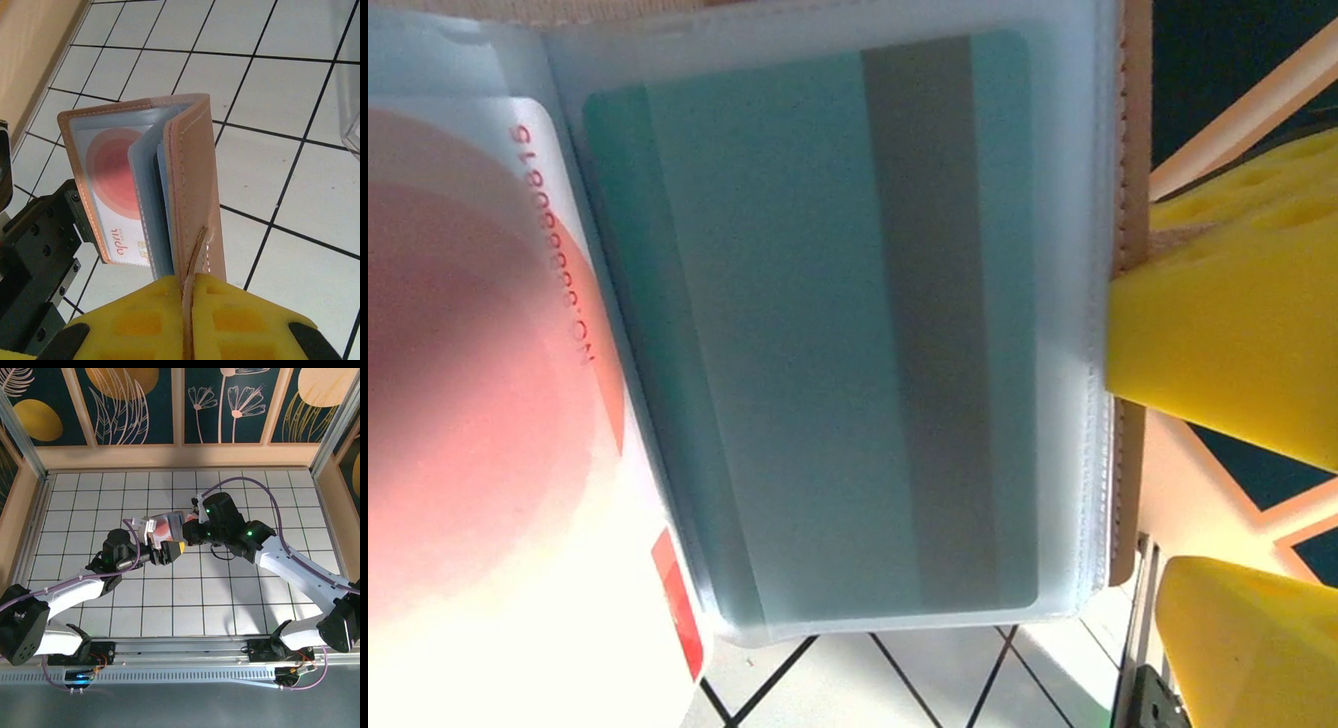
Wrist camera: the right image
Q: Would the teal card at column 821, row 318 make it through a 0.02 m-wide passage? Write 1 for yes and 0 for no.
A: 0
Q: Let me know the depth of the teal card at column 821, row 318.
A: Approx. 8.1 cm.
